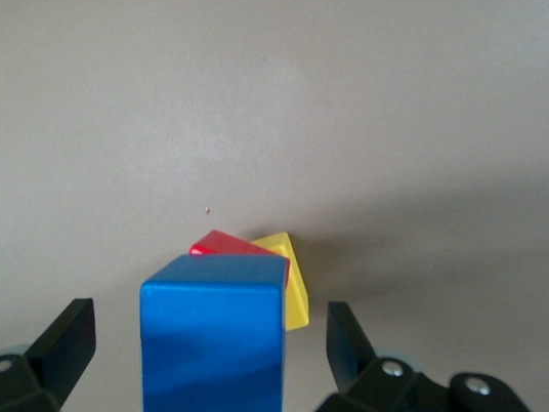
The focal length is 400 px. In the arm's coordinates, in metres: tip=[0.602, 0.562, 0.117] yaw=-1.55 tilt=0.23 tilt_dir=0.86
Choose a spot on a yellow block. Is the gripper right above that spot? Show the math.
Yellow block: pixel (278, 243)
Spot straight below the gripper: (215, 311)
Gap right in the image ≈ 0.019 m
Gap up in the image ≈ 0.015 m
Image right, in the arm's axes = (cos(yaw), sin(yaw)) = (cos(-1.55), sin(-1.55)) = (0.021, -1.000)
Image up, in the arm's axes = (-sin(yaw), cos(yaw)) = (1.000, 0.021)
Move = gap right × image right + gap up × image up = 0.019 × (0.021, -1.000) + 0.015 × (1.000, 0.021) = (0.015, -0.019) m
Goal = tip + move = (0.602, 0.562) + (0.015, -0.019) = (0.617, 0.543) m
Length of the move = √(0.015² + (-0.019)²) = 0.024 m
Lined up (within 0.02 m)? 0.024 ≥ 0.02, so no
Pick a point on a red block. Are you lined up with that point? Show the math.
Red block: pixel (216, 243)
Spot straight below the gripper: (215, 311)
Gap right in the image ≈ -0.010 m
Gap up in the image ≈ 0.021 m
Image right, in the arm's axes = (cos(yaw), sin(yaw)) = (cos(-1.55), sin(-1.55)) = (0.021, -1.000)
Image up, in the arm's axes = (-sin(yaw), cos(yaw)) = (1.000, 0.021)
Move = gap right × image right + gap up × image up = -0.010 × (0.021, -1.000) + 0.021 × (1.000, 0.021) = (0.021, 0.010) m
Goal = tip + move = (0.602, 0.562) + (0.021, 0.010) = (0.623, 0.572) m
Length of the move = √(0.021² + 0.010²) = 0.023 m
Lined up (within 0.02 m)? 0.023 ≥ 0.02, so no
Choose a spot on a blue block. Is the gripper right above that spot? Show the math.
Blue block: pixel (212, 309)
Spot straight below the gripper: (215, 311)
Gap right in the image ≈ 0.006 m
Gap up in the image ≈ 0.011 m
Image right, in the arm's axes = (cos(yaw), sin(yaw)) = (cos(-1.55), sin(-1.55)) = (0.021, -1.000)
Image up, in the arm's axes = (-sin(yaw), cos(yaw)) = (1.000, 0.021)
Move = gap right × image right + gap up × image up = 0.006 × (0.021, -1.000) + 0.011 × (1.000, 0.021) = (0.011, -0.006) m
Goal = tip + move = (0.602, 0.562) + (0.011, -0.006) = (0.613, 0.556) m
Length of the move = √(0.011² + (-0.006)²) = 0.013 m
Lined up (within 0.02 m)? 0.013 < 0.02, so yes
